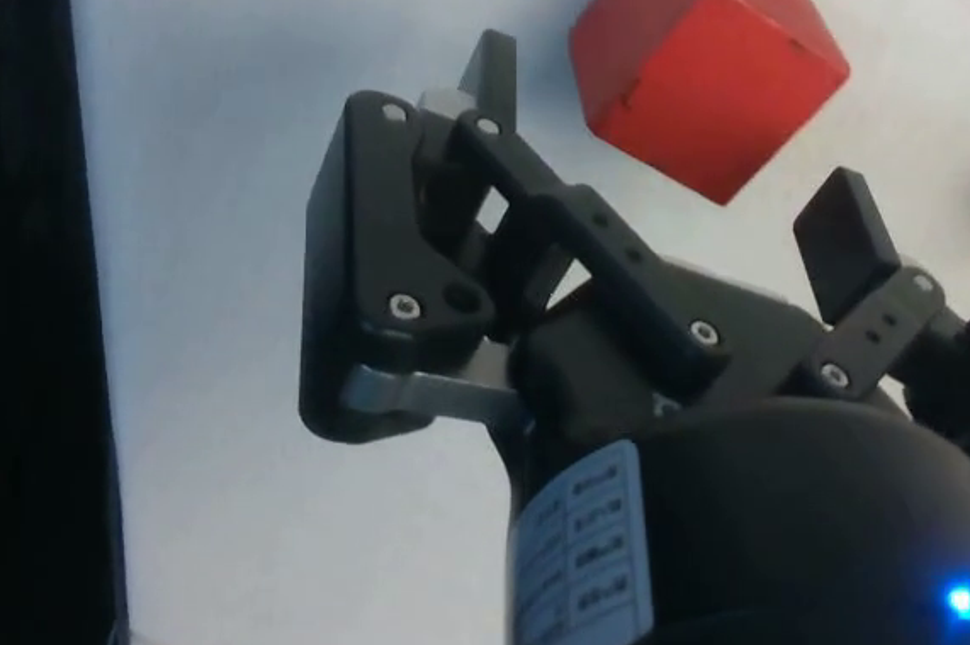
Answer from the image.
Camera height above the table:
0.273 m
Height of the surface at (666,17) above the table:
0.044 m
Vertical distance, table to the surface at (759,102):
0.052 m
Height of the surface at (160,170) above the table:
0.000 m
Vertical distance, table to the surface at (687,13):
0.051 m
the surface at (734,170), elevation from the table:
0.051 m
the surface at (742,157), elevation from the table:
0.051 m
